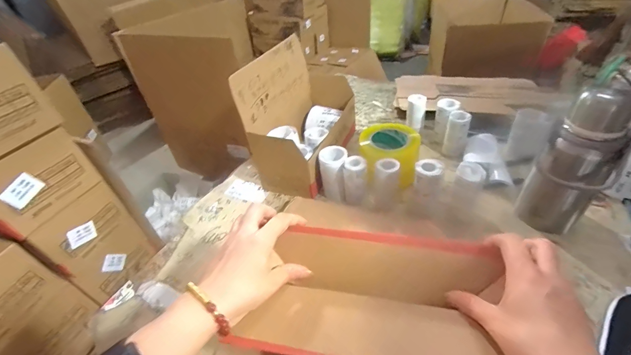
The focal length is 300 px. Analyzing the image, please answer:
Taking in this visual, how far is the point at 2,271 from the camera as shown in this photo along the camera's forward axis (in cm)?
38.9

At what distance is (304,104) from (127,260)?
1.769ft

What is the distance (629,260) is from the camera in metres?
0.47

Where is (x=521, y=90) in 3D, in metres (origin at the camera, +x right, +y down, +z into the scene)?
(0.708, -0.300, 1.023)

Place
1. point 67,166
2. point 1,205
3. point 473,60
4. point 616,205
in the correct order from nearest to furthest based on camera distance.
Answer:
point 1,205 < point 67,166 < point 616,205 < point 473,60

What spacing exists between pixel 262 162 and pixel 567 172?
0.53 m

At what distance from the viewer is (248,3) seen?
1.60 meters

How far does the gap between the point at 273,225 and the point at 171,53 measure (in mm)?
1004

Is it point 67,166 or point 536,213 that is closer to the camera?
point 67,166

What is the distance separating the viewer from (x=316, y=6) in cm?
168.3

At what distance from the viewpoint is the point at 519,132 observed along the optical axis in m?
0.69

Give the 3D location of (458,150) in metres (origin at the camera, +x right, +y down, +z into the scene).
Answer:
(0.338, -0.065, 0.705)

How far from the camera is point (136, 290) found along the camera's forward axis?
508 mm

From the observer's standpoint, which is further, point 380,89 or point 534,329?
point 380,89

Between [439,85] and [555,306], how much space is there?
98.7 centimetres

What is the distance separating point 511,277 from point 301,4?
1512 millimetres

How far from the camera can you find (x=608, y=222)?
52.5 centimetres

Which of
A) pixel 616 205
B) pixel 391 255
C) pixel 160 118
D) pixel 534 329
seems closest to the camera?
pixel 534 329

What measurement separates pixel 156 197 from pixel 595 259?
1.23 m

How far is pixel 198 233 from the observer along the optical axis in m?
0.61

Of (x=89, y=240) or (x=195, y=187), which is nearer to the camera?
(x=89, y=240)

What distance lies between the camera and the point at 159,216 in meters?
1.09

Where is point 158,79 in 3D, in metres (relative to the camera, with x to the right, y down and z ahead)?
(-0.618, -0.385, 1.188)
